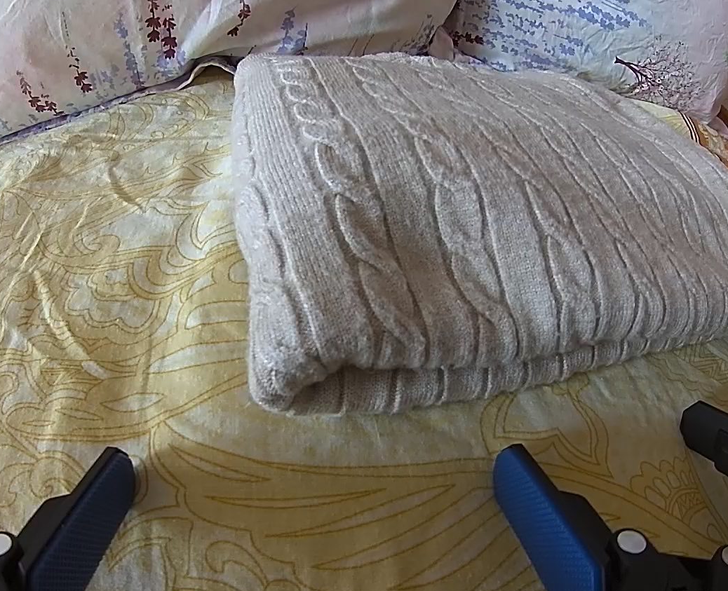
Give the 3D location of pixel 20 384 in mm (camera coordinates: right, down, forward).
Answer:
(-120, 29, 114)

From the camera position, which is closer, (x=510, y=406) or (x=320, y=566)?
(x=320, y=566)

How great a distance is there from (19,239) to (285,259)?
0.166 metres

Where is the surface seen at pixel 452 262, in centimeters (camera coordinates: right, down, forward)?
(2.3, -0.9, 11.0)

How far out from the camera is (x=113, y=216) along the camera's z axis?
179mm

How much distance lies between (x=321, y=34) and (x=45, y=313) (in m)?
0.263

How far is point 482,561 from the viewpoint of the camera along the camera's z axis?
0.306 ft

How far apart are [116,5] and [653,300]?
321 millimetres

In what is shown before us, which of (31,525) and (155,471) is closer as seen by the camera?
(31,525)

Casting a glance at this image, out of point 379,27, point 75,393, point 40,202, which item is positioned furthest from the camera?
point 379,27

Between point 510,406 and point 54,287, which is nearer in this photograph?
point 510,406

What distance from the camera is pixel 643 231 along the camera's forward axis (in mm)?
127

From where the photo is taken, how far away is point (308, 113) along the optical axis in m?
0.132

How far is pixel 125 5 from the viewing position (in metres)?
0.200

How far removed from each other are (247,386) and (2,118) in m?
0.301

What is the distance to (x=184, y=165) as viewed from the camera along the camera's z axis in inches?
8.23

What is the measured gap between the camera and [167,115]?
256mm

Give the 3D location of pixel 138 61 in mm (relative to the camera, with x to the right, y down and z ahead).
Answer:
(-152, -171, 242)

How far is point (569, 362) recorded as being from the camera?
0.420 feet

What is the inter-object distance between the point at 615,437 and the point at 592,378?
0.023m

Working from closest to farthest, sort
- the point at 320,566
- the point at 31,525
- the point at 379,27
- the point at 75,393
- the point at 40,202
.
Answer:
the point at 31,525 < the point at 320,566 < the point at 75,393 < the point at 40,202 < the point at 379,27

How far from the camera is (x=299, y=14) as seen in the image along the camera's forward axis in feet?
0.849

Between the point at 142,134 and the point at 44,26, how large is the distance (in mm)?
113
